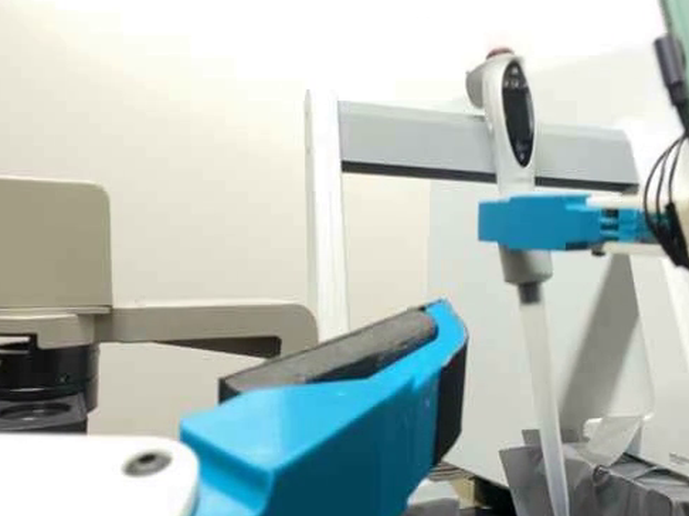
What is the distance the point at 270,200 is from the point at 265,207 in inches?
0.61

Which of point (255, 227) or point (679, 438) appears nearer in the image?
point (679, 438)

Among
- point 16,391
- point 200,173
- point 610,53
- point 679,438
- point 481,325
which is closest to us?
point 16,391

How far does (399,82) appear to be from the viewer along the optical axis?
120.8 cm

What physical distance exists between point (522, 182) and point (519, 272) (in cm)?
7.4

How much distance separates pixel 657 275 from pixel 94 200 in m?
0.400

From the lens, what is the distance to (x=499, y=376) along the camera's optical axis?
652mm

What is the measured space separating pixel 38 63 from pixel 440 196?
29.02 inches

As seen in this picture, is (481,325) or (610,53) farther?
(481,325)

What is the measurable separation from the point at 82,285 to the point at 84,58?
2.866 feet

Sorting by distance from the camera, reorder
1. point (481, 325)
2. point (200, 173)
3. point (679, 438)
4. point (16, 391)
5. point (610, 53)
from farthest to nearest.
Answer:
point (200, 173) → point (481, 325) → point (610, 53) → point (679, 438) → point (16, 391)

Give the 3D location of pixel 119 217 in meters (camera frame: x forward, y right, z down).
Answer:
(1.071, -0.379, -0.069)

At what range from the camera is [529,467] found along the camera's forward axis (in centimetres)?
55.9

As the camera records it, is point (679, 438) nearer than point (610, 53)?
Yes

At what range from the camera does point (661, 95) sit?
50.6 cm

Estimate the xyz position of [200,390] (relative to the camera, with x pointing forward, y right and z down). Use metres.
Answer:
(1.120, -0.253, 0.234)

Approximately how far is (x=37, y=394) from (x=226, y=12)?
0.967 metres

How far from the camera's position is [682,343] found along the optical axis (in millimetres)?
446

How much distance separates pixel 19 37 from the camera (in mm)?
1042

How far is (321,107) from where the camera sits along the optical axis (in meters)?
0.432

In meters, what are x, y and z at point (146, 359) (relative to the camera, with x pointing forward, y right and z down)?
(1.101, -0.341, 0.175)

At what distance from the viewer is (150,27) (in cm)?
109.7

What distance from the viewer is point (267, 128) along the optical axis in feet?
3.752
